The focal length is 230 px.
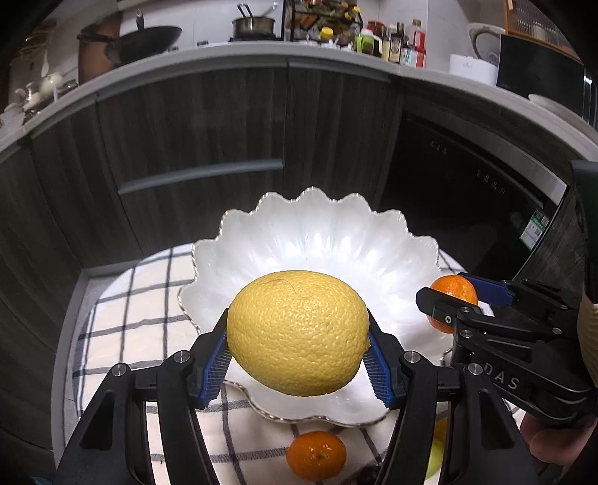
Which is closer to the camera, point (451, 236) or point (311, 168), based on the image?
point (451, 236)

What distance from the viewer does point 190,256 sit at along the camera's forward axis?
312 mm

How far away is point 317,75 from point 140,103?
1.738 feet

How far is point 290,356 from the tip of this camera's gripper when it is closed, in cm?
6.4

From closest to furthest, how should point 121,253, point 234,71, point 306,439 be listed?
point 306,439 < point 234,71 < point 121,253

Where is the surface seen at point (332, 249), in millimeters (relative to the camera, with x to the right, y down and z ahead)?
(50, -6, 318)

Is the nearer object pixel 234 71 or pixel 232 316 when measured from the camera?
pixel 232 316

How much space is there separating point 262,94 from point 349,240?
53.0 centimetres

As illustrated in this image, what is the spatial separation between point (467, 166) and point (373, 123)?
14.74 inches

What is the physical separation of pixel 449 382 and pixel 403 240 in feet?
0.81

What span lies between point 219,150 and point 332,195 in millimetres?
451

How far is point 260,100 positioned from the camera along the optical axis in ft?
1.83

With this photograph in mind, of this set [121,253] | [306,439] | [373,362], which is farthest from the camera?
[121,253]

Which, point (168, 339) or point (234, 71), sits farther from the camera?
point (234, 71)

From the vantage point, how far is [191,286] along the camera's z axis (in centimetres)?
19.8

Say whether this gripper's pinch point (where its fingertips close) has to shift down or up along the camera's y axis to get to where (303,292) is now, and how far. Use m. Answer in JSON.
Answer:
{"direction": "up", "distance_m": 0.021}

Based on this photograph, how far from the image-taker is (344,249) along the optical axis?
31.5 cm

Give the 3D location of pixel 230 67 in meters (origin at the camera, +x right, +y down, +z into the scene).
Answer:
(-0.181, -0.516, 0.460)

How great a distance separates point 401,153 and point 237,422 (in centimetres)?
85.4

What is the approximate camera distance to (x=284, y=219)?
0.31 metres

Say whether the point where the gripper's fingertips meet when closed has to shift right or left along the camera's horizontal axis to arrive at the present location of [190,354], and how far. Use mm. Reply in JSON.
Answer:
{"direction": "left", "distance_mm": 37}

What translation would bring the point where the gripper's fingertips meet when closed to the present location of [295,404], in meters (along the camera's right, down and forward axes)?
(0.000, 0.082, 0.021)

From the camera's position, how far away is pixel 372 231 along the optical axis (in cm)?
30.5

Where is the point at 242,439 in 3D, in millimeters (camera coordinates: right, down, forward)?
(-48, 166, 152)

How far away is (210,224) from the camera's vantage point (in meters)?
0.80

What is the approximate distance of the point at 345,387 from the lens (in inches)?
7.36

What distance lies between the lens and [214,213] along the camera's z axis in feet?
2.55
